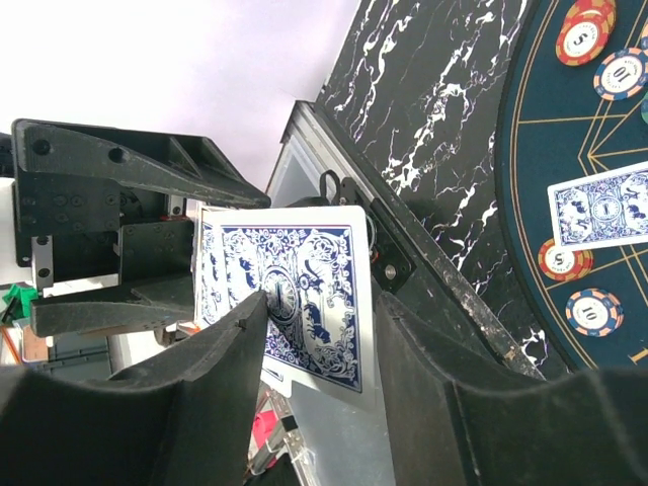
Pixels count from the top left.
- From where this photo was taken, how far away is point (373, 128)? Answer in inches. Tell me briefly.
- Maybe 23.1 inches.
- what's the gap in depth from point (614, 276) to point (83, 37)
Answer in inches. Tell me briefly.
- by 7.7 inches
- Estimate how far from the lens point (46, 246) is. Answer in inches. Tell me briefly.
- Around 8.7 inches.
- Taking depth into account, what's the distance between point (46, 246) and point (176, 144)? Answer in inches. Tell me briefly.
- 3.7 inches or so.
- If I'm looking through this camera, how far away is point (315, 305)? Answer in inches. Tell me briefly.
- Approximately 5.3 inches.
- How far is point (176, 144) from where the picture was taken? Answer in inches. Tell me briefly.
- Approximately 9.3 inches.
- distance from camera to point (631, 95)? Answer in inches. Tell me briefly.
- Close to 12.5 inches.
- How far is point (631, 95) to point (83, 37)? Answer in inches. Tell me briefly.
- About 24.9 inches.
